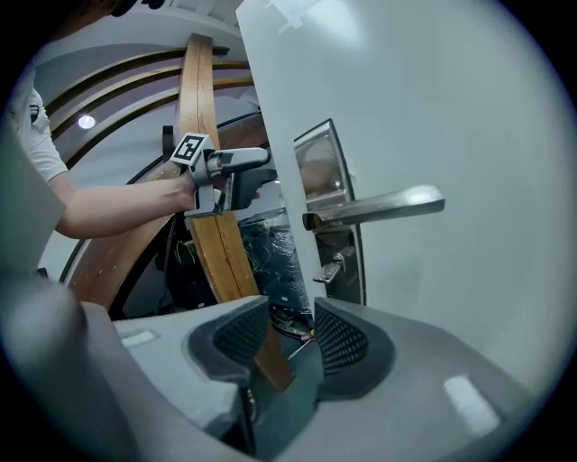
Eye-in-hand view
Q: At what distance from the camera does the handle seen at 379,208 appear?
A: 95 millimetres
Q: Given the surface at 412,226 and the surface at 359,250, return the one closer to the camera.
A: the surface at 412,226
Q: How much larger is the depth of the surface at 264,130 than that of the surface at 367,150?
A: 679 millimetres
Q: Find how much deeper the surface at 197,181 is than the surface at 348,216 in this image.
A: 97 millimetres
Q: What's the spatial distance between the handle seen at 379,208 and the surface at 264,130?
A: 1012 millimetres
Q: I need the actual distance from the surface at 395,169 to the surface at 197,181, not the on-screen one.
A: 297 millimetres
